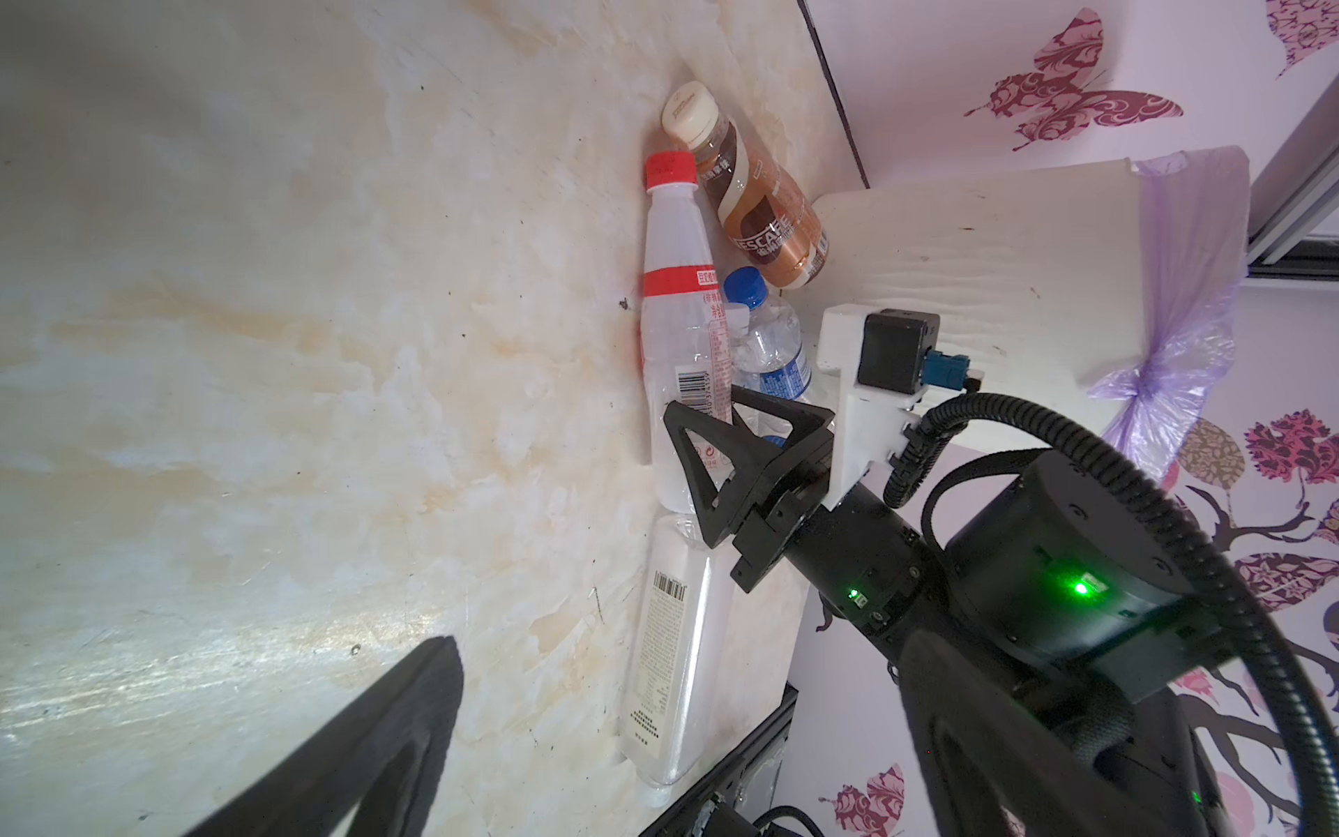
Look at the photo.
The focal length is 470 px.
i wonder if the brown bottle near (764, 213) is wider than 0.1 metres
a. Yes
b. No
b

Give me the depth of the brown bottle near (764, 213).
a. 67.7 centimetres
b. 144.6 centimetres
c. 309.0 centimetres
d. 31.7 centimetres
d

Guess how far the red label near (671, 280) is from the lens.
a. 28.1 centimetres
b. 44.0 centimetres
a

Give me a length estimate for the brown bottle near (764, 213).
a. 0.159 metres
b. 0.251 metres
a

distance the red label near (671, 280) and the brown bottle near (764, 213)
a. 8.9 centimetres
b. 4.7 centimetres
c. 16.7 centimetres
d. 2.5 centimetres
a

